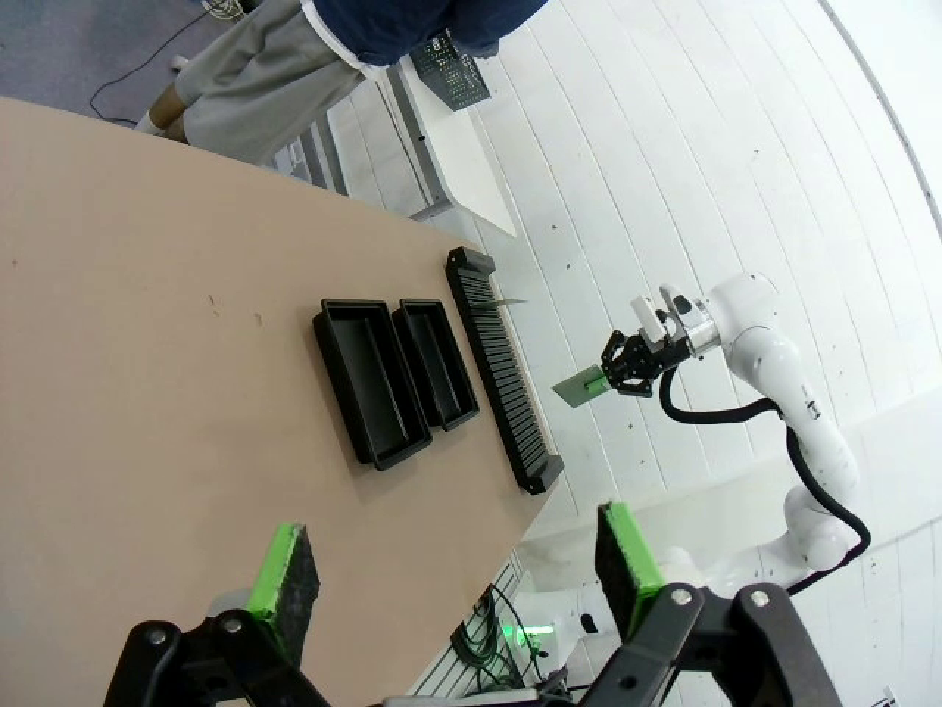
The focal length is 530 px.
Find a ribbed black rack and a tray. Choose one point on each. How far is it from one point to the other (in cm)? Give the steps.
Ribbed black rack: pixel (468, 268), depth ≈ 101.8 cm
Tray: pixel (374, 389), depth ≈ 62.8 cm
Gap across the image ≈ 23.9 cm
Depth gap = 101.8 − 62.8 = 39.0 cm
Distance = √(gap across the image² + depth gap²) = √(23.9² + 39.0²) = 45.7 cm
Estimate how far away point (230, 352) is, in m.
0.434
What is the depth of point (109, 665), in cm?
23.2
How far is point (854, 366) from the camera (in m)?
1.687
